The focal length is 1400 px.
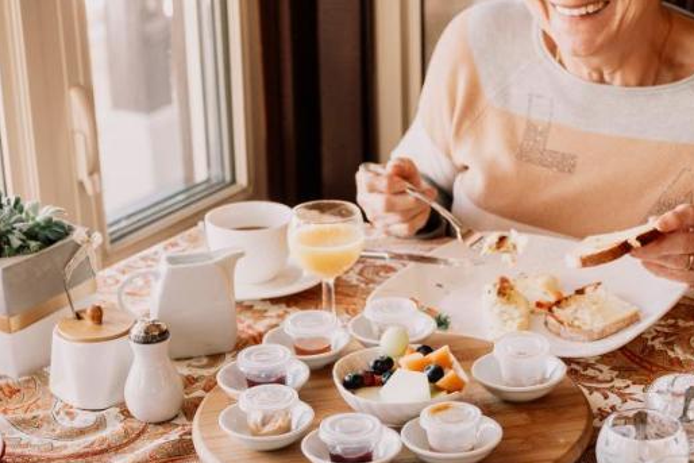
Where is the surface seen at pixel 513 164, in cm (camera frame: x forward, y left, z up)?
(229, -27, 11)

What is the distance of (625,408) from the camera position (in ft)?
5.30

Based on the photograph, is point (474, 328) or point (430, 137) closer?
point (474, 328)

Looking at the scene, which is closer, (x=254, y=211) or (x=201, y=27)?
(x=254, y=211)

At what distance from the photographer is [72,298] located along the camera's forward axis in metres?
1.85

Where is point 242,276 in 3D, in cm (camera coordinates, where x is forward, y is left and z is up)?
(201, 15, -6)

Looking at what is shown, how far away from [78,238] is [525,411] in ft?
2.13

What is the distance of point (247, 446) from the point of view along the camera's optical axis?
1505 millimetres

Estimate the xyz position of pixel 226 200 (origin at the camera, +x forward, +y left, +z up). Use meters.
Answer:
(2.95, 0.25, 0.06)

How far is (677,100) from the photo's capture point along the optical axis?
7.14ft

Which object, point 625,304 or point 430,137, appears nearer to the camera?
point 625,304

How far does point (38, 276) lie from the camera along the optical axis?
1783mm

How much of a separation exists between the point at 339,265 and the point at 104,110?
91 centimetres

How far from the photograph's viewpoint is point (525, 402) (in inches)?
62.4

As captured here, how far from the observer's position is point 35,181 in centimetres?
237

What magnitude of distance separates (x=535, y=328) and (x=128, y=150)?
1.18 meters

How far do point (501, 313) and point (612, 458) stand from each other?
41cm

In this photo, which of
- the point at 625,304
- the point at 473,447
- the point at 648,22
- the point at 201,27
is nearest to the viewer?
the point at 473,447

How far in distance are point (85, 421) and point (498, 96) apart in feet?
3.19

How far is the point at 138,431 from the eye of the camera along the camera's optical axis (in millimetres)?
1624

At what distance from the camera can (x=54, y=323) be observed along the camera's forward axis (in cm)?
179

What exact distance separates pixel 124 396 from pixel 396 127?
1.53 metres

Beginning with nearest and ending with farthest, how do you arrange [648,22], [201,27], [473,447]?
[473,447], [648,22], [201,27]
